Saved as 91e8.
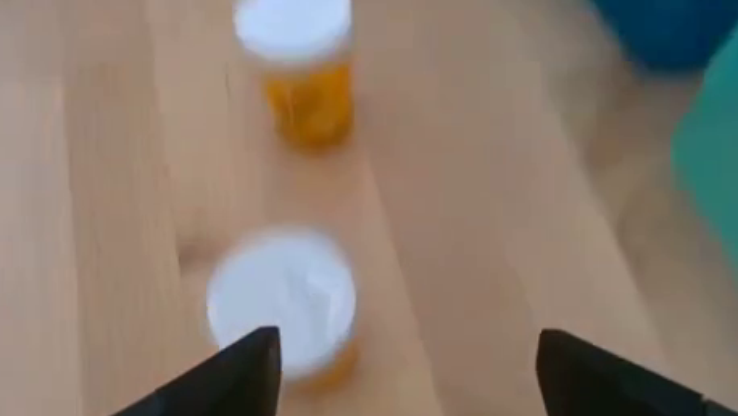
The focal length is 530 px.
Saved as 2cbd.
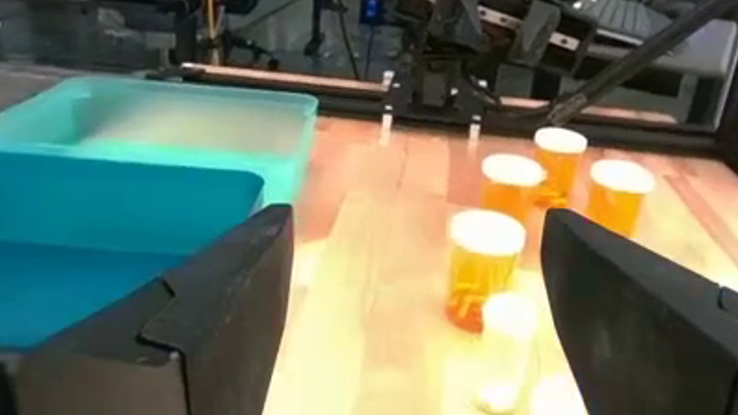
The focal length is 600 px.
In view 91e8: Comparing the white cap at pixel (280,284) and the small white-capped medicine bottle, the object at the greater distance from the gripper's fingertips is the small white-capped medicine bottle.
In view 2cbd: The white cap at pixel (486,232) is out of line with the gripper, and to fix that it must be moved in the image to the left.
